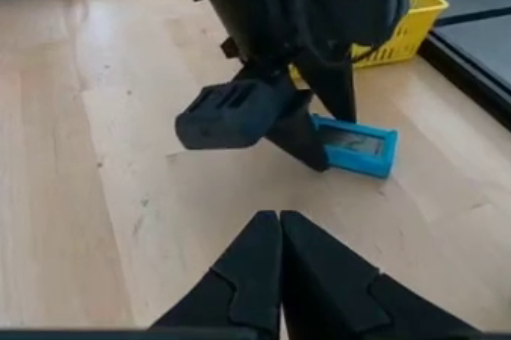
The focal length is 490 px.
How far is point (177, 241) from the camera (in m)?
0.296
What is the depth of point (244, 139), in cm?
25.2
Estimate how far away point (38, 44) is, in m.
0.465
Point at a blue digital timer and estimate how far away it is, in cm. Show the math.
Location: (359, 145)
Edge pixels: (347, 169), (356, 123)
Apparent span = √((356 − 347)² + (169 − 123)²) = 47 px
Real span ≈ 3.4 cm
Depth = focal length × real span ÷ apparent span = 490 × 3.4 ÷ 47 = 35.4 cm
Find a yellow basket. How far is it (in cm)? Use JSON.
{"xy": [430, 5], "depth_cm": 41.3}
